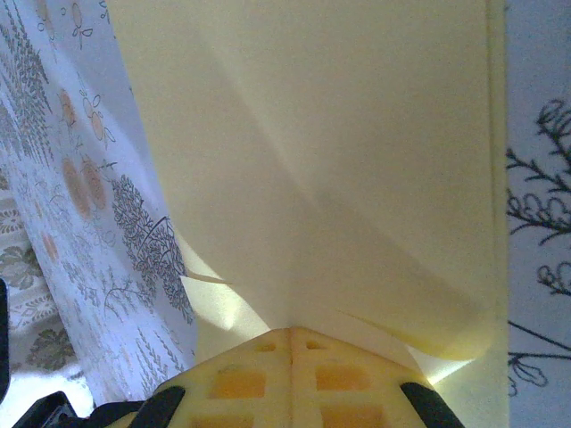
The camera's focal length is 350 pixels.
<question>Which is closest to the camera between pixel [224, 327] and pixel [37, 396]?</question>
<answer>pixel [224, 327]</answer>
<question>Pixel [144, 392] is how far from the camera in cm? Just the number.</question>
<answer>25.1</answer>
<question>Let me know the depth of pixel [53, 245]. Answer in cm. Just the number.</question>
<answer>34.8</answer>
